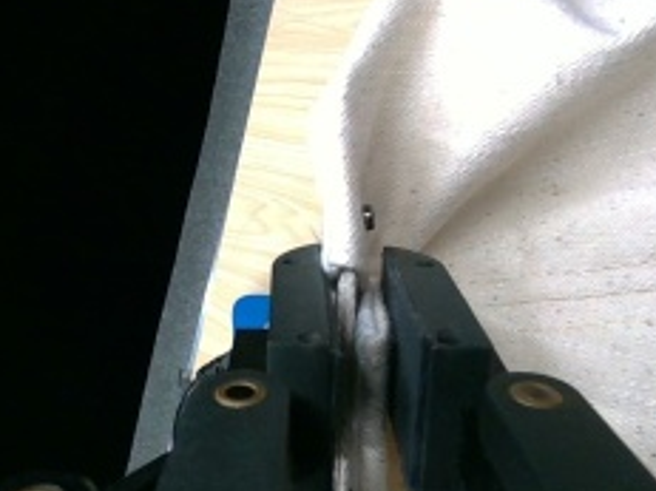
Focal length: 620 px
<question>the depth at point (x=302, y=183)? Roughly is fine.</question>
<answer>About 52 cm from the camera.</answer>
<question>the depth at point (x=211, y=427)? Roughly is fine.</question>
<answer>About 6 cm from the camera.</answer>
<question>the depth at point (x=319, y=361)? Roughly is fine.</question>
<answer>About 8 cm from the camera.</answer>
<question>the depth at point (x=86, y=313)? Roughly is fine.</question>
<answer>About 122 cm from the camera.</answer>
